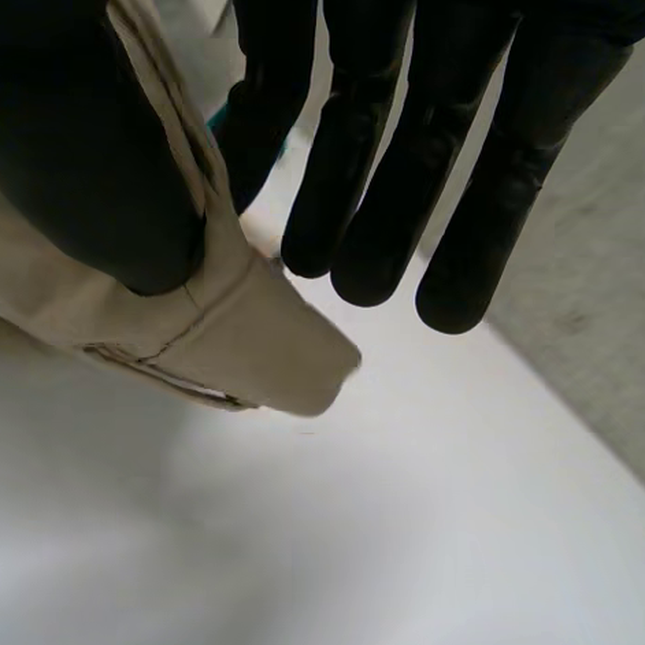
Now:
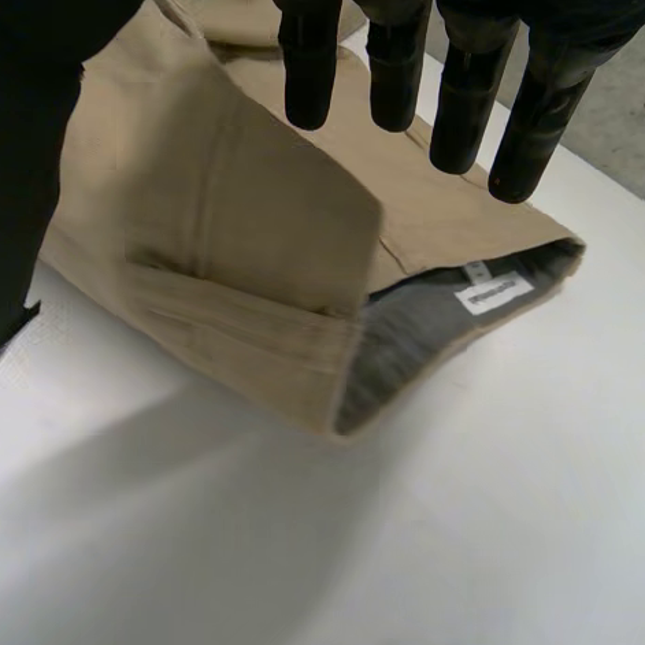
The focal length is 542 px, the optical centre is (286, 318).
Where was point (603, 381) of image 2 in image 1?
[432, 589]
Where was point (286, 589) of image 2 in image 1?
out of view
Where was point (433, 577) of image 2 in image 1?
out of view
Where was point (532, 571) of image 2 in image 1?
out of view
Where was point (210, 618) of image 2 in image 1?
out of view
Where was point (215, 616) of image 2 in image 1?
out of view
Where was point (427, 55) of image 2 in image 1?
hidden
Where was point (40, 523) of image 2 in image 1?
out of view
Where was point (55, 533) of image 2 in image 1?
out of view
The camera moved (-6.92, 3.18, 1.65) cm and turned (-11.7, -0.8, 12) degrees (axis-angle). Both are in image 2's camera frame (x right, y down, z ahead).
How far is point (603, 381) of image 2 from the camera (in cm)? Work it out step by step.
Match in image 1: (432, 589)
Lens distortion: small
Corrected for the turn = (432, 589) rotated by (11.7, 0.8, -12) degrees = (468, 430)
Parallax in x = 468 - 603 = -135 px
Pixels from centre = 468 - 286 = 182 px
Depth = (focal length · move right - pixels from centre · move ahead) / parallax = (542 · (-6.92) - 182 · 1.65) / (-135) = (-3750.64 - 300.3) / (-135) = -4050.94 / (-135) = 30.0 cm
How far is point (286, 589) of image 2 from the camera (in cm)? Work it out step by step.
Match in image 1: out of view, so can't triangulate
Depth ≈ 17.0 cm
